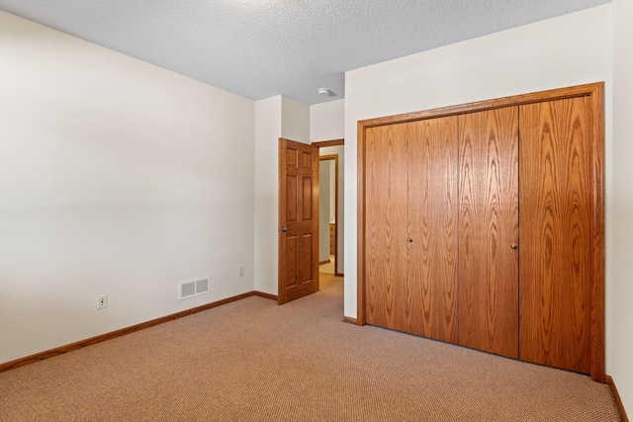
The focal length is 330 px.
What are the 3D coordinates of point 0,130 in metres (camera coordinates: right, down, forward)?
(-2.22, -0.56, 2.34)

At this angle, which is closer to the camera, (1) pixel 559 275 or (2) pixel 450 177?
(1) pixel 559 275

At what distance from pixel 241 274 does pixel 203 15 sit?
2.91 meters

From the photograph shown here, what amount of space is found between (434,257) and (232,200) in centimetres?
246

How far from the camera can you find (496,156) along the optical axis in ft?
8.62

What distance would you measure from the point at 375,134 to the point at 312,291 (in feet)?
7.80

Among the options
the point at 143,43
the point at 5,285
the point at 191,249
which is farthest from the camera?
the point at 191,249

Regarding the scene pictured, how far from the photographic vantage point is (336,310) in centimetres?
376

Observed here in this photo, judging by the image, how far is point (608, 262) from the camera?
2178mm

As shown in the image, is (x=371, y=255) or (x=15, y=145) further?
(x=371, y=255)

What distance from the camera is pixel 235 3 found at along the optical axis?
7.32 feet

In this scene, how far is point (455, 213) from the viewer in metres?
2.81

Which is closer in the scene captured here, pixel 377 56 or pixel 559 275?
pixel 559 275

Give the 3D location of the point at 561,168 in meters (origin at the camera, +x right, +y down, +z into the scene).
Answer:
(1.75, -0.30, 2.38)

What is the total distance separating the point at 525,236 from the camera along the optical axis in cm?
251

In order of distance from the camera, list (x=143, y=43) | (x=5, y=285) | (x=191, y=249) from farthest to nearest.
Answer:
(x=191, y=249) → (x=143, y=43) → (x=5, y=285)

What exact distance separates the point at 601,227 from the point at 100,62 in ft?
13.3

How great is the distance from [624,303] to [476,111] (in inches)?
64.5

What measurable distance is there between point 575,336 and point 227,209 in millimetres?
3495

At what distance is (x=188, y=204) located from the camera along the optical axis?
3.61 meters

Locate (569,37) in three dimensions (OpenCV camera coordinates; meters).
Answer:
(1.79, -1.23, 2.36)

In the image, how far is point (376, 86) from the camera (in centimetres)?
321

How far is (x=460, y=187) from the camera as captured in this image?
2.79 m
